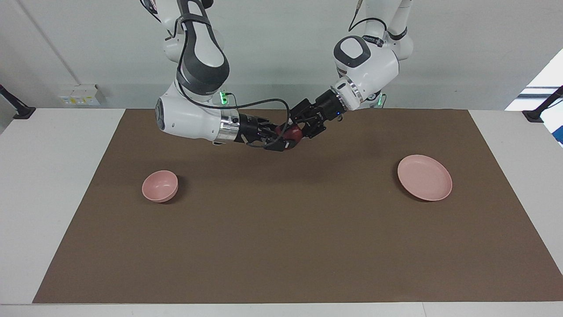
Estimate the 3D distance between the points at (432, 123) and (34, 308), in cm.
154.8
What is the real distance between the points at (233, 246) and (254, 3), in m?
1.284
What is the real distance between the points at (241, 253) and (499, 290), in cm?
78.7
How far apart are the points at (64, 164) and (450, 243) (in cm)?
142.8
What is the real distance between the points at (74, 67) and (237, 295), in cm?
185.6
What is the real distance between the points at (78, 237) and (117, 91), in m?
1.393
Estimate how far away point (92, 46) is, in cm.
165.2
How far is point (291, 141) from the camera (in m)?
0.732
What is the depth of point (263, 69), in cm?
182.7
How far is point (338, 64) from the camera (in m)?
0.743
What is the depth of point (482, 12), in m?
1.538
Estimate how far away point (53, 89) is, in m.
1.884
